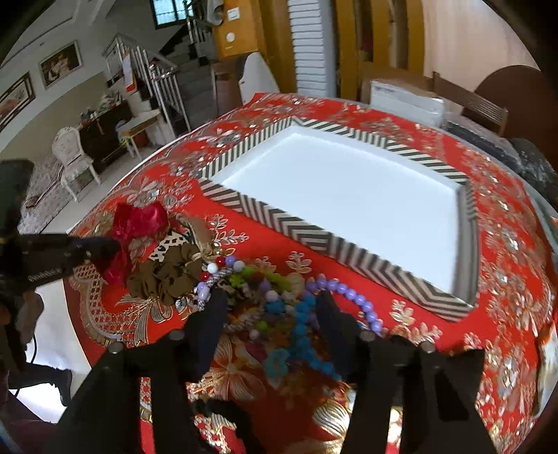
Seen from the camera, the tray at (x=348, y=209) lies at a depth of 23.2 cm.
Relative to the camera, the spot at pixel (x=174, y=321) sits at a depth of 17.3 cm.
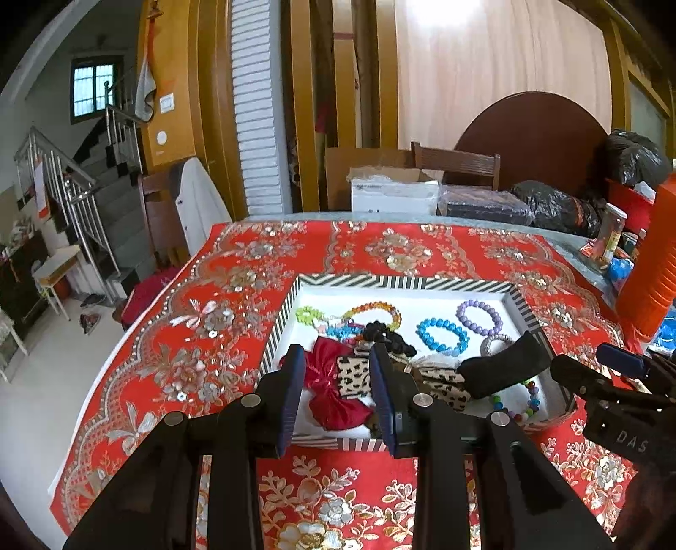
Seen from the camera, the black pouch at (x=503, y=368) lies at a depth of 22.4 cm.
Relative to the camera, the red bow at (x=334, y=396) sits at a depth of 22.7 cm.
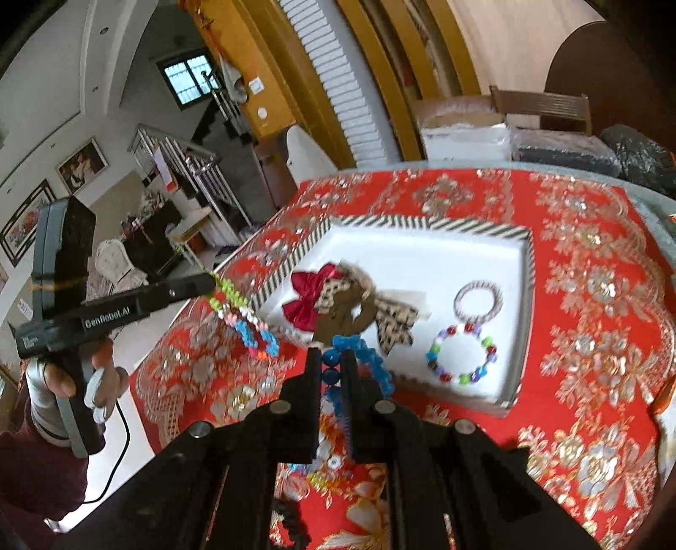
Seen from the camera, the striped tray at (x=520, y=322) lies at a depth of 20.7 cm.
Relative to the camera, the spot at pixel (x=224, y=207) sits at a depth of 236.6 cm.
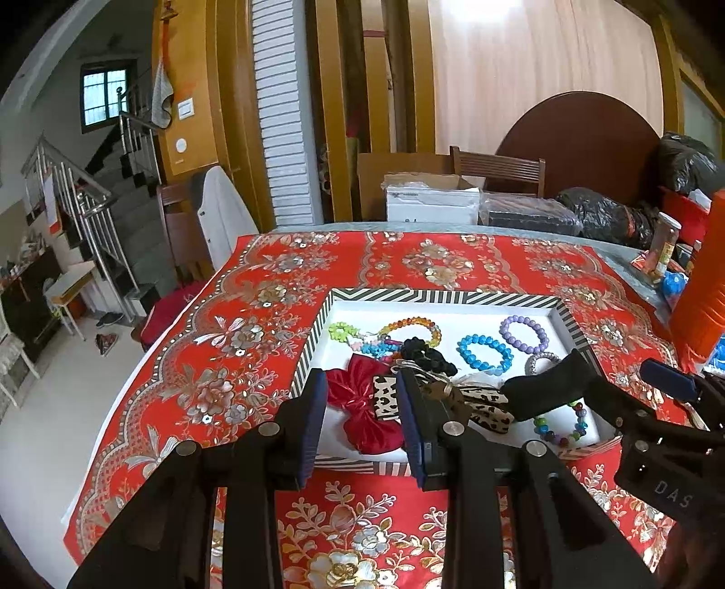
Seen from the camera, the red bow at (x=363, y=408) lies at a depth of 23.9 cm.
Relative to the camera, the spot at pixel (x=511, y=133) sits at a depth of 89.7 cm.
